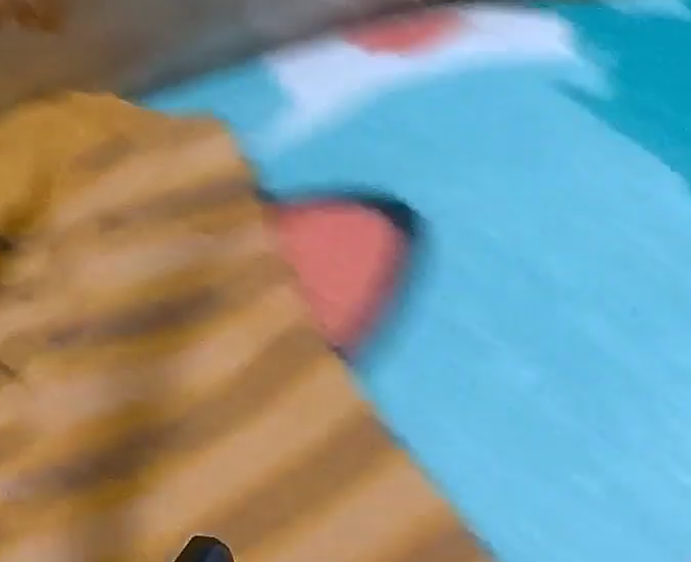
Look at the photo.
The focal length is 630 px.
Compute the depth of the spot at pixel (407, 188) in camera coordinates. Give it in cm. 25.5cm.
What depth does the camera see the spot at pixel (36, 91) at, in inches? 13.2in.
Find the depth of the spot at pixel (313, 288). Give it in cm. 23.6cm.
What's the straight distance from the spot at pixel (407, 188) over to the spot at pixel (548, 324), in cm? 8.6cm.
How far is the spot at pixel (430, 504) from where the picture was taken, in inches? 6.6in.
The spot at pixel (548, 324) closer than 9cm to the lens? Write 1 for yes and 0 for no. 0
